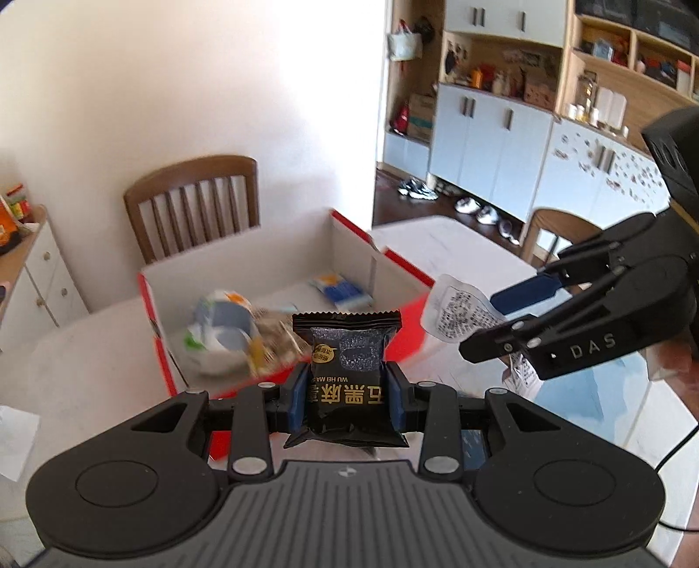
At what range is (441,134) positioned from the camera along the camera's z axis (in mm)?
2335

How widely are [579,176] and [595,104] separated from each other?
0.57 meters

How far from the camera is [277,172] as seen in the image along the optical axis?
3.688 ft

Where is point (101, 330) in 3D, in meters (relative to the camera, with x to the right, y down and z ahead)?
(-0.373, 0.061, 0.393)

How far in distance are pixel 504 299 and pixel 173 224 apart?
3.470ft

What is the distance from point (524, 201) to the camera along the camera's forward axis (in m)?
1.96

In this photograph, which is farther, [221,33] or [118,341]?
[221,33]

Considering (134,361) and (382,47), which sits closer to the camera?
(134,361)

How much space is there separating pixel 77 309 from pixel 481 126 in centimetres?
253.4

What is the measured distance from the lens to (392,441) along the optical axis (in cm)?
12.0

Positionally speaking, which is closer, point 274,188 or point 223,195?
point 223,195

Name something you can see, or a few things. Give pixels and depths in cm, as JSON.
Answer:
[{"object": "white pouch", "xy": [463, 313], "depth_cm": 20.7}, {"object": "small black snack packet", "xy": [347, 358], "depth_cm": 13.4}, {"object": "box", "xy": [159, 332], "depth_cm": 27.7}]

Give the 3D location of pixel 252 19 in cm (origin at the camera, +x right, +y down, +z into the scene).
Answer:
(-29.2, -85.1, 72.7)

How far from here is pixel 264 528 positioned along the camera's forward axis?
42 millimetres

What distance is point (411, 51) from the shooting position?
2.33 metres

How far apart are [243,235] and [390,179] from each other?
108.18 inches

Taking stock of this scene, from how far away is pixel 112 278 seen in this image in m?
0.95

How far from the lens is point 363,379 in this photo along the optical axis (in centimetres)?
12.8
